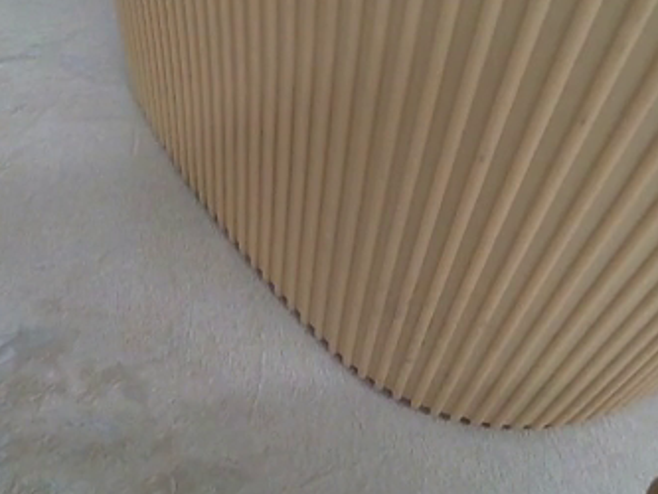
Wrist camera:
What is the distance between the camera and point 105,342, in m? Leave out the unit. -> 0.184
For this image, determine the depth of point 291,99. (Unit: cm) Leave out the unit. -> 14.6
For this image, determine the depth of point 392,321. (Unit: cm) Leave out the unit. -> 16.4
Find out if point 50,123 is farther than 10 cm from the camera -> Yes
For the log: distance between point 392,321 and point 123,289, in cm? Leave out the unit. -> 7.2
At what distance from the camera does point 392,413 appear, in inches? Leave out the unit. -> 7.2
